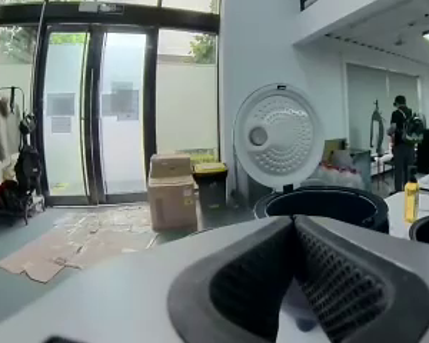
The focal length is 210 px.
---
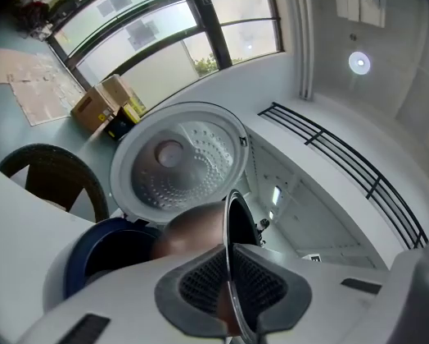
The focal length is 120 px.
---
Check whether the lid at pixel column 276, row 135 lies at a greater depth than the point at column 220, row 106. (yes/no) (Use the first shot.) no
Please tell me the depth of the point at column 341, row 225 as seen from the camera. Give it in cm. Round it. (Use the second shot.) 177 cm
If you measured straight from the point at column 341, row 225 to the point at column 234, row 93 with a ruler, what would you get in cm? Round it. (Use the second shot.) 425 cm
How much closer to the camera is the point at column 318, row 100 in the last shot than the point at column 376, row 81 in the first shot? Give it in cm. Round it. 92 cm
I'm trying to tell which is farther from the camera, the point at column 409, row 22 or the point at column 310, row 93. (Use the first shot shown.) the point at column 310, row 93
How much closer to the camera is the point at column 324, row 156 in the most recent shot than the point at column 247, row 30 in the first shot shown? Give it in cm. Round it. 110 cm
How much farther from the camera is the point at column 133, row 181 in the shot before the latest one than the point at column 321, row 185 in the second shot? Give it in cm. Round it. 200 cm
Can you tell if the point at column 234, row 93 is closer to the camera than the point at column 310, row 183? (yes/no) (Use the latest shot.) no
